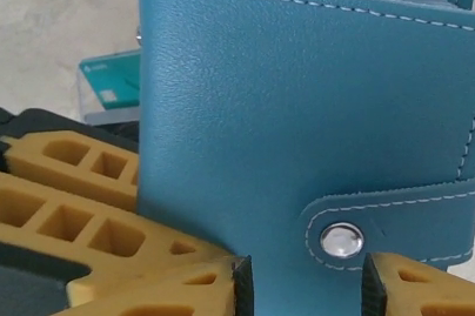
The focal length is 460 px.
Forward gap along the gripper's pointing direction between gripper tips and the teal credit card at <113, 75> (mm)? About 206 millimetres
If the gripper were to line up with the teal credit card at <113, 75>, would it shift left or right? Left
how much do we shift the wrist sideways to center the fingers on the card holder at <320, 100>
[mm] Right by 2 millimetres
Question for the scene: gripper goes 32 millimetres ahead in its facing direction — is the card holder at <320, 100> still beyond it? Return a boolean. False
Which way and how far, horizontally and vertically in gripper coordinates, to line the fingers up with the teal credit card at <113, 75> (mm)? Left by 127 millimetres; down by 43 millimetres
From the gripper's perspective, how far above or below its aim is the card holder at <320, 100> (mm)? Up by 32 millimetres
